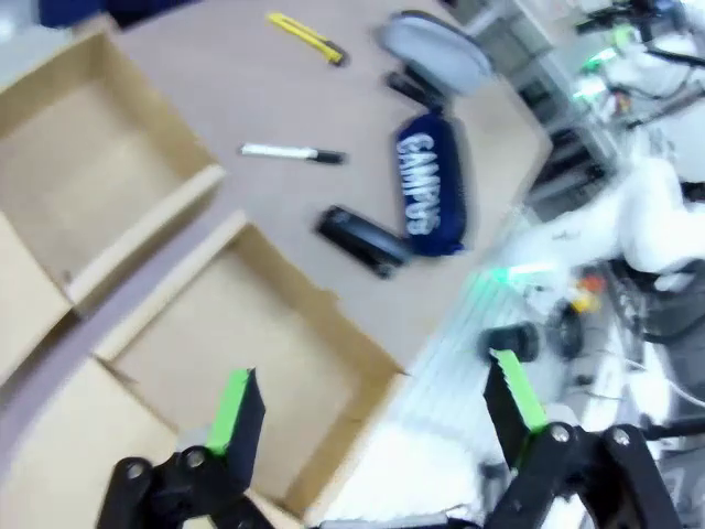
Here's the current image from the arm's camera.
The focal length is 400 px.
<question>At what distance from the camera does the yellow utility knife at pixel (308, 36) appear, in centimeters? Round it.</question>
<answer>56 centimeters</answer>
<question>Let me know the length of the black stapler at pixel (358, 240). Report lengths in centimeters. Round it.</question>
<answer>11 centimeters</answer>
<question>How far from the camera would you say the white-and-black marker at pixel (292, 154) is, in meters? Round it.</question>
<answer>0.50 meters</answer>
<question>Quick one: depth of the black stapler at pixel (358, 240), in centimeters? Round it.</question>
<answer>47 centimeters</answer>
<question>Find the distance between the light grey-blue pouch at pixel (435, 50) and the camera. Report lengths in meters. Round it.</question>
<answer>0.65 meters</answer>
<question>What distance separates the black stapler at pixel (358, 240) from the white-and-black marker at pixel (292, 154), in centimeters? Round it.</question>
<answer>14 centimeters</answer>
